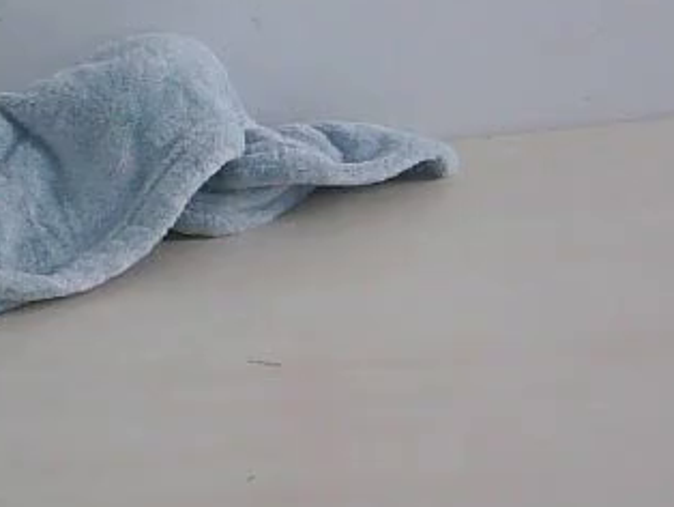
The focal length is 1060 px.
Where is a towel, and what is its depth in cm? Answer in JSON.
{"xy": [26, 183], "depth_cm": 59.6}
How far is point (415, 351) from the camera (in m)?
0.471
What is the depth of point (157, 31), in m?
0.657
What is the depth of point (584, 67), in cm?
64.2
